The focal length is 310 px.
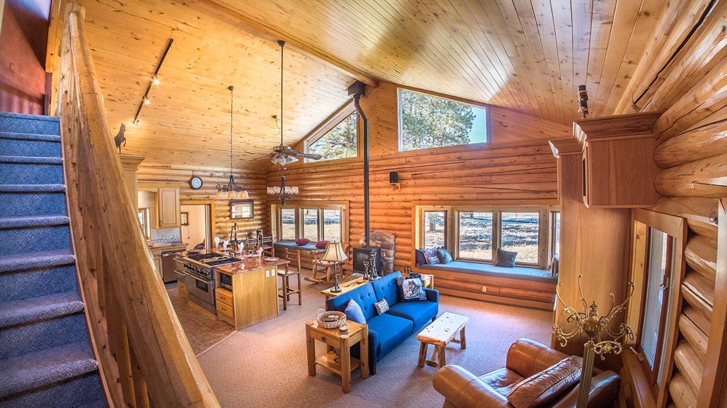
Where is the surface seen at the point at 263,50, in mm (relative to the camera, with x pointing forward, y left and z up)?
(5660, 1823, 2793)

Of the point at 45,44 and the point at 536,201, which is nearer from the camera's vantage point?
the point at 45,44

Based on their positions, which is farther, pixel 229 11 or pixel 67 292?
pixel 229 11

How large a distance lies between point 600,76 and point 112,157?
3439 mm

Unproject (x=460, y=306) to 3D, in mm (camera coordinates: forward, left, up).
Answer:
(6121, -1915, -2005)

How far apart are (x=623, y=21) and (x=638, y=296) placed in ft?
6.95

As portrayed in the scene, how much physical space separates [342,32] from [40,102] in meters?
3.89

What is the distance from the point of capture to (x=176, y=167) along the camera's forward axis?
8219 millimetres

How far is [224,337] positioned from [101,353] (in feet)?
13.1

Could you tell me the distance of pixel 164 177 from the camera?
8.04m

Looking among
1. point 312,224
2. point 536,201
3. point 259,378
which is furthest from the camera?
point 312,224

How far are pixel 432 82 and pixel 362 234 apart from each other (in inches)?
158

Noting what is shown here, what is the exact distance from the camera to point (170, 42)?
4926 mm

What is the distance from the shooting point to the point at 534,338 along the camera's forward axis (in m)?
4.68

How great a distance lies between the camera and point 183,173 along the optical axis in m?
8.39

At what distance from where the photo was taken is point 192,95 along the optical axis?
6.20 m

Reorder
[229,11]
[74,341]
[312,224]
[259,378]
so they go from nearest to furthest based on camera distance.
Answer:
[74,341]
[259,378]
[229,11]
[312,224]

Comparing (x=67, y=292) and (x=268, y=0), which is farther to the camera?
(x=268, y=0)

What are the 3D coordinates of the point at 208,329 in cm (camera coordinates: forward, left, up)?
(511, 254, -206)

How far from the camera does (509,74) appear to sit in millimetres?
3656

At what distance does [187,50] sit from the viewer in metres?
5.19

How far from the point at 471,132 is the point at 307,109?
4056mm

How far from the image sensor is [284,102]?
732cm
